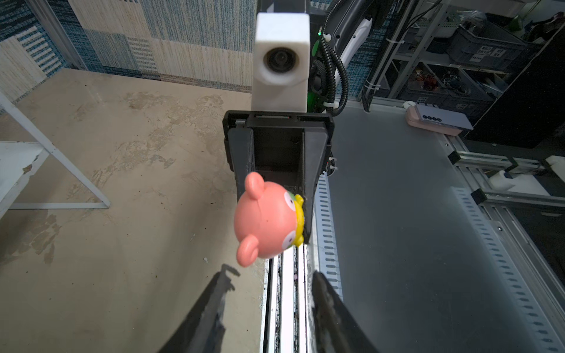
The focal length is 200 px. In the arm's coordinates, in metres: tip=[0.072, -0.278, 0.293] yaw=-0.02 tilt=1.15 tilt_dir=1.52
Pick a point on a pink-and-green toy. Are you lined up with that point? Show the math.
Pink-and-green toy: at (268, 220)
Spot straight below the gripper: (256, 324)
Gap right in the picture ≈ -0.002 m
Gap up in the picture ≈ 0.026 m
Picture right, in the arm's axes = (cos(yaw), sin(yaw)) = (cos(-0.02), sin(-0.02)) = (1.000, -0.020)
Picture up, in the arm's axes = (-sin(yaw), cos(yaw)) = (0.020, 1.000)
Move = gap right * picture right + gap up * picture up = -0.002 * (1.000, -0.020) + 0.026 * (0.020, 1.000) = (-0.001, 0.026) m
New position = tip + move = (0.072, -0.278) + (-0.001, 0.026) = (0.071, -0.252) m
Distance to move = sqrt((-0.001)^2 + 0.026^2) = 0.026 m
Lined up (within 0.02 m)? 0.026 >= 0.02, so no
